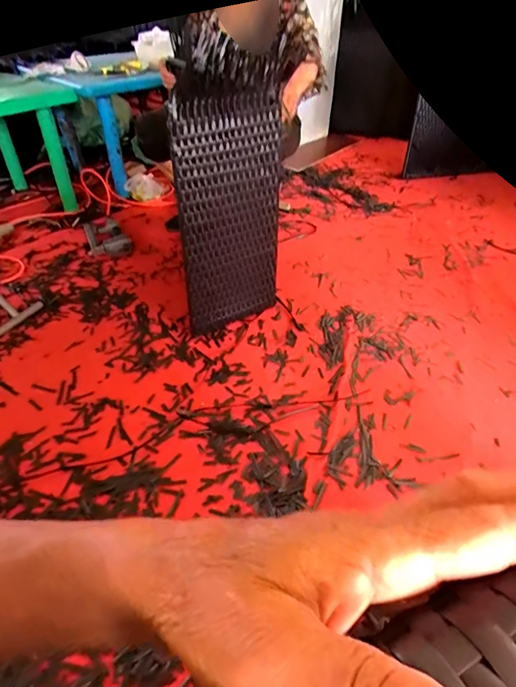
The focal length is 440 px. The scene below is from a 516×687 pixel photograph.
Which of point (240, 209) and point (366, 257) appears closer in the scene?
point (240, 209)

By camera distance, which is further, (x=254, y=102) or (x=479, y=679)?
(x=254, y=102)

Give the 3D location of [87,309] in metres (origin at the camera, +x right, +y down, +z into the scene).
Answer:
(-0.547, -0.109, 1.422)

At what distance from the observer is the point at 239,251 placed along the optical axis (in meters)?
1.205

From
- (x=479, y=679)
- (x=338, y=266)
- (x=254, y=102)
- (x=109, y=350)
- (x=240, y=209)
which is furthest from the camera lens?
(x=338, y=266)

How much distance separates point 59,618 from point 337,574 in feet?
0.353

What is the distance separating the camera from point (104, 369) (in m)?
1.191

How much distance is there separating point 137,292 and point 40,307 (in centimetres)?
29.8

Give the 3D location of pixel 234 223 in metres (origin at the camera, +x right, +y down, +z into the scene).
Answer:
(-0.061, -0.311, 1.147)

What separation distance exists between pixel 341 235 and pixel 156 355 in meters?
0.948

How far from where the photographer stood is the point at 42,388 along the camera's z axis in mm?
1145

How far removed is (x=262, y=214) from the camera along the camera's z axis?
3.876 ft

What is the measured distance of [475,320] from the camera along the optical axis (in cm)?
137.3

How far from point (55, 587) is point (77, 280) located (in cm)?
153.0

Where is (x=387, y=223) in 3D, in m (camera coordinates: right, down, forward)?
(0.543, -0.504, 1.867)

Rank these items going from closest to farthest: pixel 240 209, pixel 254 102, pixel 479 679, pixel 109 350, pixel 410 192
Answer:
1. pixel 479 679
2. pixel 254 102
3. pixel 240 209
4. pixel 109 350
5. pixel 410 192

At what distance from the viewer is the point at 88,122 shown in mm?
2249

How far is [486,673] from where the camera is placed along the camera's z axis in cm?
10.7

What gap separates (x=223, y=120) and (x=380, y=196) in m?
1.298

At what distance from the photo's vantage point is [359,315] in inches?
54.40

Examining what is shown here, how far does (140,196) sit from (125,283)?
2.104 feet

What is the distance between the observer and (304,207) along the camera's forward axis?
2.022 m
